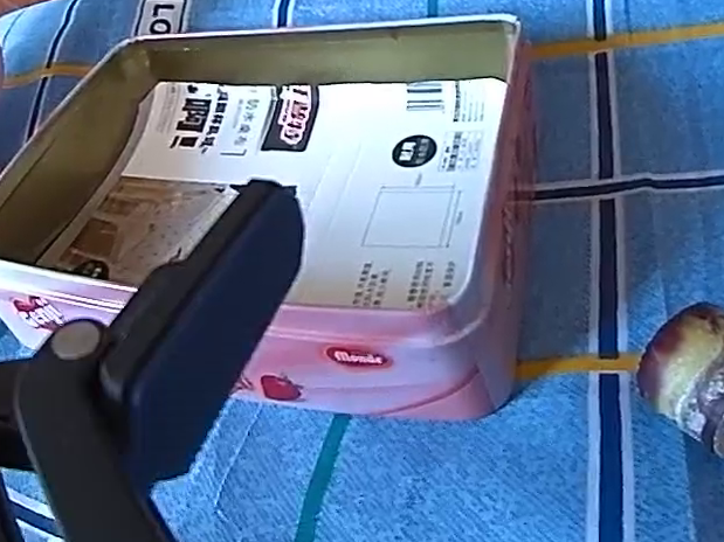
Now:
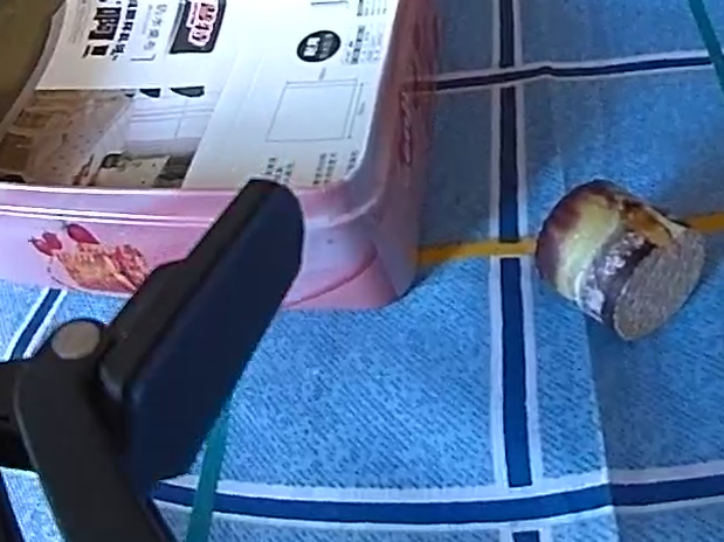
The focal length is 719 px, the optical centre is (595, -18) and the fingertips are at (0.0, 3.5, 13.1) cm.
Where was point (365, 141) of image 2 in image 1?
[469, 259]
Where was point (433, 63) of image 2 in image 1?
[532, 173]
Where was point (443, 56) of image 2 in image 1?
[542, 165]
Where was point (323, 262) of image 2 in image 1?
[424, 377]
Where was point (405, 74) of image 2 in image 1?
[507, 188]
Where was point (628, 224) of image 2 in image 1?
out of view
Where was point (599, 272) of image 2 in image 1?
[701, 396]
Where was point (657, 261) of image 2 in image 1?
out of view
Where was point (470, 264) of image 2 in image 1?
[569, 379]
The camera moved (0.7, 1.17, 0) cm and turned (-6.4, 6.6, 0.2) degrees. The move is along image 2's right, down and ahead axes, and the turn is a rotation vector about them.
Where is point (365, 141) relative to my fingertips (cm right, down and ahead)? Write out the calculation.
In image 1: (469, 259)
Lens distortion: too large to triangulate
Depth by eye ≈ 16.8 cm
Right of the camera ≈ -5.7 cm
Down from the camera ≈ 3.9 cm
From the fingertips = (right, down, depth) − fingertips = (-5.7, 3.9, 16.8) − (0.0, 3.5, 13.1) = (-5.7, 0.4, 3.7) cm
Between the fingers? no
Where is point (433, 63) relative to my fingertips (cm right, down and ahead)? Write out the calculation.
In image 1: (532, 173)
Lens distortion: too large to triangulate
Depth by eye ≈ 25.6 cm
Right of the camera ≈ -5.9 cm
Down from the camera ≈ 3.0 cm
From the fingertips = (right, down, depth) − fingertips = (-5.9, 3.0, 25.6) − (0.0, 3.5, 13.1) = (-5.9, -0.5, 12.5) cm
Between the fingers? no
